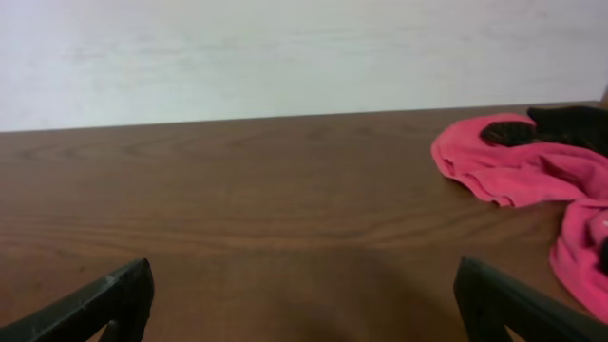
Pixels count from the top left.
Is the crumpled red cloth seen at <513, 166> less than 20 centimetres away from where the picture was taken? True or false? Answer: False.
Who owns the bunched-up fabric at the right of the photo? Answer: The photo doesn't show who owns it, so I can't tell.
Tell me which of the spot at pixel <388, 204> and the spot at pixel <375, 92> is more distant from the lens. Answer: The spot at pixel <375, 92>.
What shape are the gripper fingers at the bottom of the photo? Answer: They look like dark wedges that taper toward their tips.
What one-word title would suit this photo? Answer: Tabletop
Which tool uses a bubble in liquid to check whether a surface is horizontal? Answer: A spirit level
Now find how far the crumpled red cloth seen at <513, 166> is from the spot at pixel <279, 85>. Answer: About 39.1 centimetres.
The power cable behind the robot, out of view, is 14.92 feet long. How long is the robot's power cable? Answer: The power cable is 14.92 feet long.
